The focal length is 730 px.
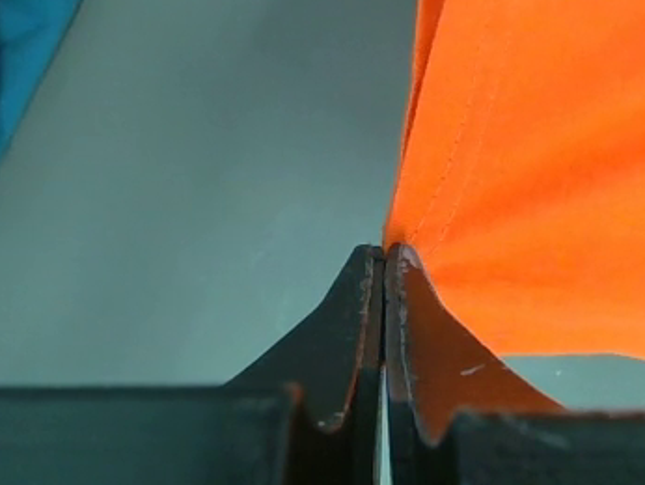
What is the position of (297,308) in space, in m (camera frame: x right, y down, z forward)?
(-0.008, 0.022, 0.247)

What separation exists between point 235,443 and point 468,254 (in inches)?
7.06

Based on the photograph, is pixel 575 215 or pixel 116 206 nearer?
pixel 575 215

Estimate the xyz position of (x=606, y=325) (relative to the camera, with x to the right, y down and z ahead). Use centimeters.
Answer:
(8.8, 2.6, 22.1)

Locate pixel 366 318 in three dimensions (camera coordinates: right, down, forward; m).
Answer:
(0.006, 0.010, 0.103)

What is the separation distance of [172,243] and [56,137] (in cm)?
4.8

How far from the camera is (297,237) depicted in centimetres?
23.8

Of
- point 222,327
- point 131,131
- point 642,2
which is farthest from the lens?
point 222,327

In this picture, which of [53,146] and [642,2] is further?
[53,146]

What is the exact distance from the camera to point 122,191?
232 mm

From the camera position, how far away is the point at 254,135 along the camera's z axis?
0.740 ft

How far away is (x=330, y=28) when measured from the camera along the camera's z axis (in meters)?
0.213

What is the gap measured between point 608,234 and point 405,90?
0.075 m

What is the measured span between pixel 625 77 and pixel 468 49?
0.152 ft

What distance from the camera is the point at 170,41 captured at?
21.5 centimetres

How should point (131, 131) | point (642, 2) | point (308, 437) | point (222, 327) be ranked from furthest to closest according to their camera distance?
point (222, 327) → point (131, 131) → point (642, 2) → point (308, 437)

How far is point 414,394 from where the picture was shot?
7.7 cm

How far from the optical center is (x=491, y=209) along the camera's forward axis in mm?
204

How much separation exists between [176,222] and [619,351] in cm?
14.5

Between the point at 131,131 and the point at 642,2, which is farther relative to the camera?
the point at 131,131

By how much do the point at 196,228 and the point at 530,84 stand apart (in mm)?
113

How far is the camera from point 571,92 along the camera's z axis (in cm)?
20.0

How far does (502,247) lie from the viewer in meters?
0.208
